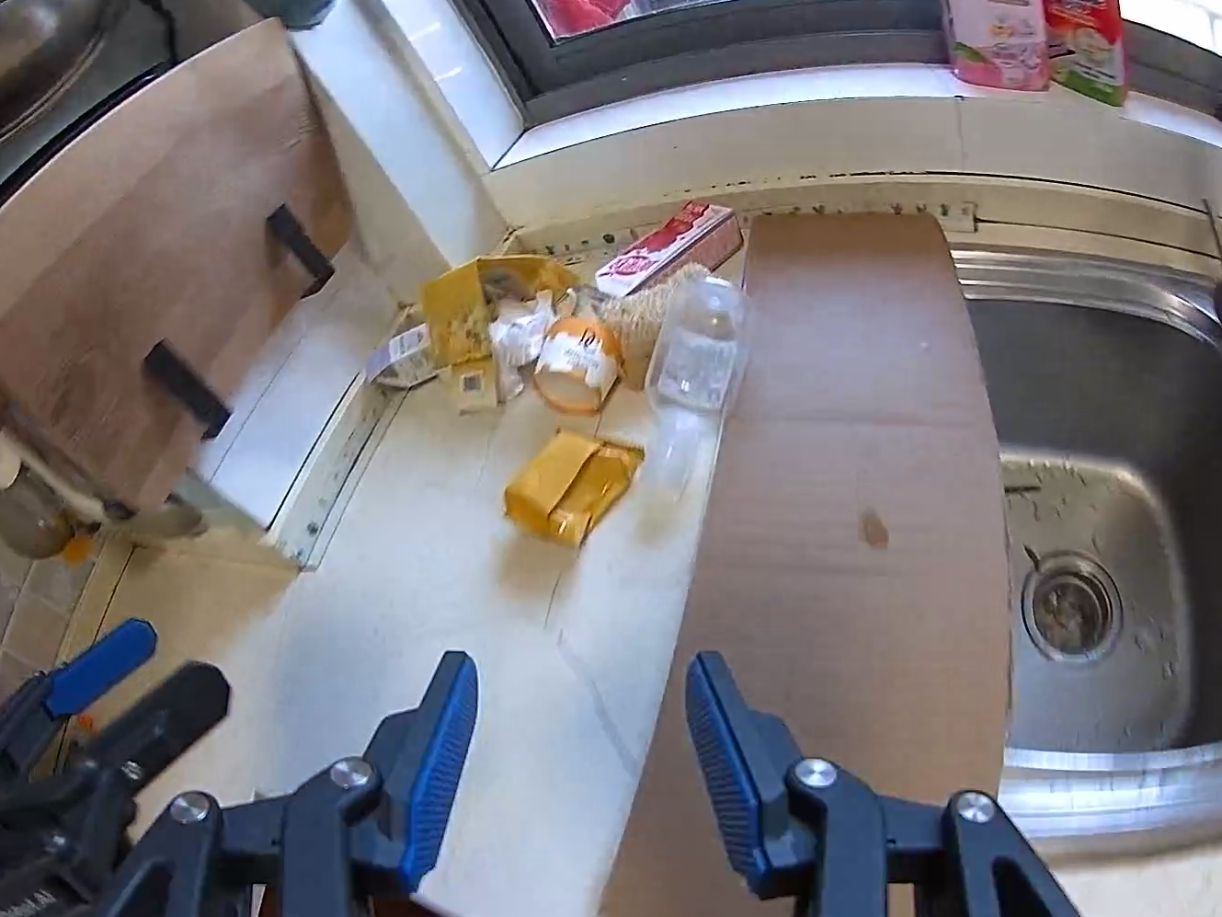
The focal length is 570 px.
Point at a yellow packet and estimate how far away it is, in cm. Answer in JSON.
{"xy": [573, 488], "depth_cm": 33.2}
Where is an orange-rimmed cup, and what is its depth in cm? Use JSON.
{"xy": [578, 364], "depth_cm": 35.7}
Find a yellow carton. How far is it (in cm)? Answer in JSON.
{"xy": [478, 304], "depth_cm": 40.1}
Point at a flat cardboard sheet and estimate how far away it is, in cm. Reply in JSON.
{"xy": [844, 484], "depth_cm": 27.5}
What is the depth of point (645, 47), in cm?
43.2
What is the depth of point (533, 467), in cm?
34.5
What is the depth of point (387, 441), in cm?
48.2
